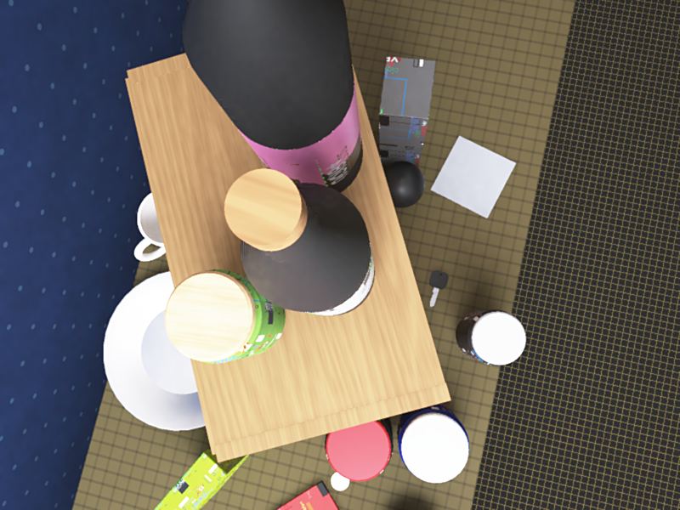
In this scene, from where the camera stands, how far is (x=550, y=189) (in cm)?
168.2

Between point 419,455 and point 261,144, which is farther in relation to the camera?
point 419,455

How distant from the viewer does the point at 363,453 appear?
0.695 metres

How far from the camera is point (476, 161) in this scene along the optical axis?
2.754 feet

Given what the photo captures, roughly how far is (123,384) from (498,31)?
0.764 metres

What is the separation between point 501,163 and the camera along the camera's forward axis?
836mm

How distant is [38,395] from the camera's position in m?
0.931

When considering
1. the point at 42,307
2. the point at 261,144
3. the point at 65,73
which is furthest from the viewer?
the point at 42,307

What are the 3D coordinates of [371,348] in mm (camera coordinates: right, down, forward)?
(28, 83, 507)

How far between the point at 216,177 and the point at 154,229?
0.303 m

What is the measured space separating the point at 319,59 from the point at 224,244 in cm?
27.4

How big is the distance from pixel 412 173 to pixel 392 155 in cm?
4.0

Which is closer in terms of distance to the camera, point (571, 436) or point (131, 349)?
point (131, 349)

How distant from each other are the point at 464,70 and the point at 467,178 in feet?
0.548

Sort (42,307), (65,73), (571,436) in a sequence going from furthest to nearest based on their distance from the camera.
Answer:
(571,436) > (42,307) > (65,73)

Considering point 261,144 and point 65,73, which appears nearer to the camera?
point 261,144

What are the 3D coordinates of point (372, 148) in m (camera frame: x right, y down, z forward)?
(0.030, -0.099, 0.528)

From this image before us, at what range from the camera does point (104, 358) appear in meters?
0.830

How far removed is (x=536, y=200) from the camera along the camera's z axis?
1682 mm

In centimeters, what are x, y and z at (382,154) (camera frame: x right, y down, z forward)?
(6.0, -14.1, 79.7)

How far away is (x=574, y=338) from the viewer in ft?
5.339

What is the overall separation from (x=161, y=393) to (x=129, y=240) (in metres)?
0.401

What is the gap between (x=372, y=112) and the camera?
33.97 inches
